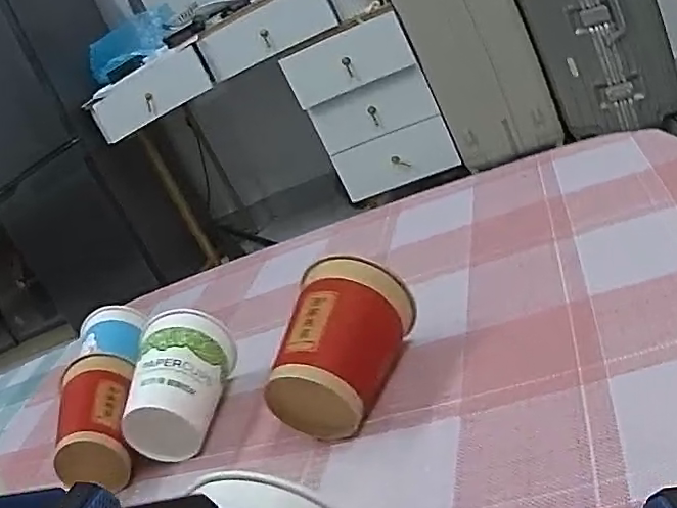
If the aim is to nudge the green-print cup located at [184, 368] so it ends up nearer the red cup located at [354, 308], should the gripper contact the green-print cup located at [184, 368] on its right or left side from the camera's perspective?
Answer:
Left
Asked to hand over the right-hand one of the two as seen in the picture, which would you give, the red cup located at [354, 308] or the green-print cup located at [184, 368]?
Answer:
The red cup
